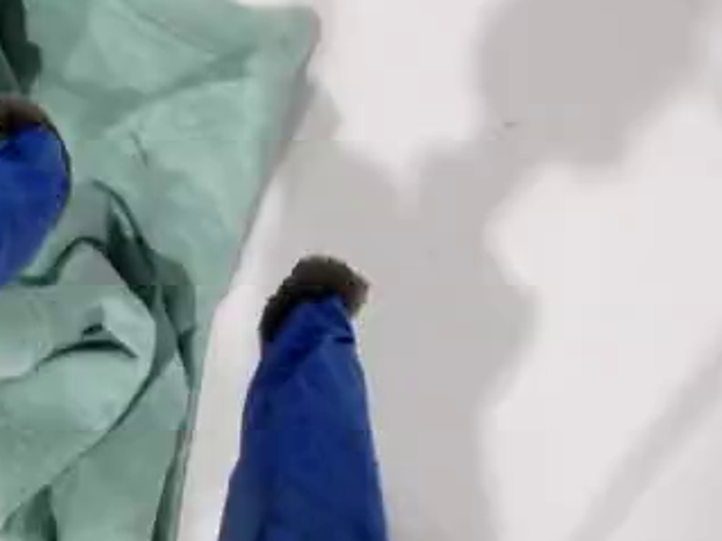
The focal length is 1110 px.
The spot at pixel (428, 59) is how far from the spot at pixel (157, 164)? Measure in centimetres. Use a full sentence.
A string stretched from the spot at pixel (157, 164) to the spot at pixel (428, 59) would measure 8.4 centimeters.
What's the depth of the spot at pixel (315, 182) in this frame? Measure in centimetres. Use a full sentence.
The camera depth at the spot at pixel (315, 182) is 32.1 centimeters.
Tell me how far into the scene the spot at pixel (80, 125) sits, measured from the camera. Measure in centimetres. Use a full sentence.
The estimated depth of the spot at pixel (80, 125) from the camera is 33.8 centimeters.
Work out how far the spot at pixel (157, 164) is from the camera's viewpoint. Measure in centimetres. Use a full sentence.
Seen from the camera, the spot at pixel (157, 164) lies at a depth of 32.8 centimeters.
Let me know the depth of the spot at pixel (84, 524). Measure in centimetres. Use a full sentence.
The camera is separated from the spot at pixel (84, 524) by 34.7 centimeters.
